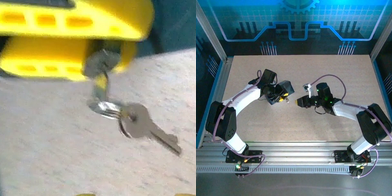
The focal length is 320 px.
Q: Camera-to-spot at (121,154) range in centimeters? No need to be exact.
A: It's about 28 cm away.
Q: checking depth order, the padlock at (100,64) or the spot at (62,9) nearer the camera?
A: Pretty sure it's the spot at (62,9).
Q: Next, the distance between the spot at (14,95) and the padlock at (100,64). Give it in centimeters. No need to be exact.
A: About 36 cm.
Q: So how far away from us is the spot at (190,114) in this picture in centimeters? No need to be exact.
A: Estimated at 24 cm.
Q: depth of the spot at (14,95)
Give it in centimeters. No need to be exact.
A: I'd estimate 49 cm.
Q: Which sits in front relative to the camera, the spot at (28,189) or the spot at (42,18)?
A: The spot at (42,18), it seems.
